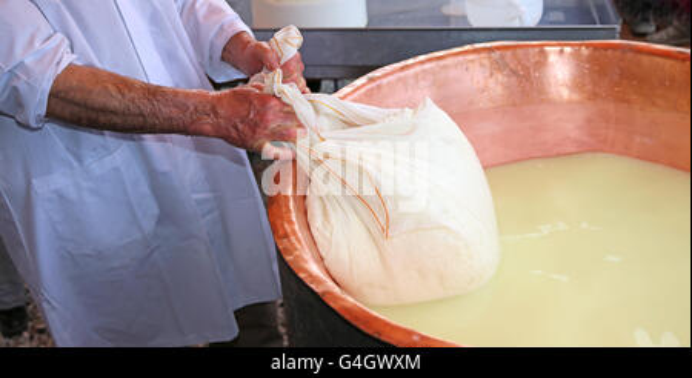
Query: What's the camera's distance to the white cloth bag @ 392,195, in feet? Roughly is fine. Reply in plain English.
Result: 5 feet.
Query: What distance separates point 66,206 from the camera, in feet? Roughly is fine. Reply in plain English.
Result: Close to 6 feet.
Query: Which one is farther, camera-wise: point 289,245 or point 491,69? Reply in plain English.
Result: That's point 491,69.
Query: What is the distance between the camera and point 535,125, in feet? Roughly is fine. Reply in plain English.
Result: It's about 7 feet away.
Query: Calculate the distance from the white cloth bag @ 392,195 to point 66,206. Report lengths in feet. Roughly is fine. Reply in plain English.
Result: 2 feet
